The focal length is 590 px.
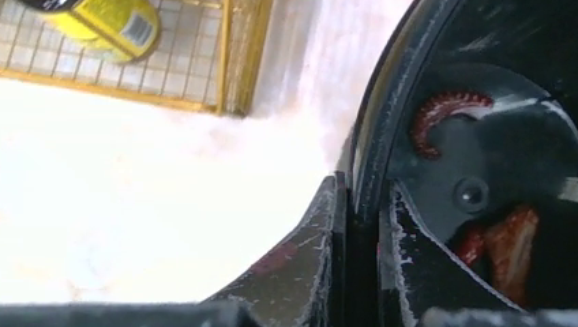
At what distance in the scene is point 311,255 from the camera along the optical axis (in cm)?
9.5

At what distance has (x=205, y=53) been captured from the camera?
1.345 feet

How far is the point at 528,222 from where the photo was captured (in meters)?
0.211

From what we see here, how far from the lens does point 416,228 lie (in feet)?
0.352

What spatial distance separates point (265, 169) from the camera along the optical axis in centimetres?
41.0

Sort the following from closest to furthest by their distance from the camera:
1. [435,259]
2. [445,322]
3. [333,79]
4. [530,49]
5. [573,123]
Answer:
[445,322] → [435,259] → [530,49] → [573,123] → [333,79]

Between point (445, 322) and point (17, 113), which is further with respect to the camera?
point (17, 113)

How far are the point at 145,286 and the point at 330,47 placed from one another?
0.202m

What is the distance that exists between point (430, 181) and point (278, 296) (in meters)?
0.141

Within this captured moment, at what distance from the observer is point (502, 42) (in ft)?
0.616

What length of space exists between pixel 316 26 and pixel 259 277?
337 mm

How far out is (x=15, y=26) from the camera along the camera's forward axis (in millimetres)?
417

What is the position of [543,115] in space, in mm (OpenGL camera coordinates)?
(96, 18, -211)

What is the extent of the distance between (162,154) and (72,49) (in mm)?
93

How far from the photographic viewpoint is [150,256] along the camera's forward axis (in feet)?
1.364

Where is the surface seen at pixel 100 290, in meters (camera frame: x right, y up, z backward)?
(-0.121, -0.082, -0.419)

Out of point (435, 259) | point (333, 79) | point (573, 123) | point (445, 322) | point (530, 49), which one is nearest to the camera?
point (445, 322)

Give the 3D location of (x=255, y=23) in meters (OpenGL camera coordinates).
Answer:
(-0.020, 0.089, -0.378)

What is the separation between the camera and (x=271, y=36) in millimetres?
408

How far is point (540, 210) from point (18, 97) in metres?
0.346

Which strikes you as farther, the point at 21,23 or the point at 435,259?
the point at 21,23

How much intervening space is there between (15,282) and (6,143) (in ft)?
0.298
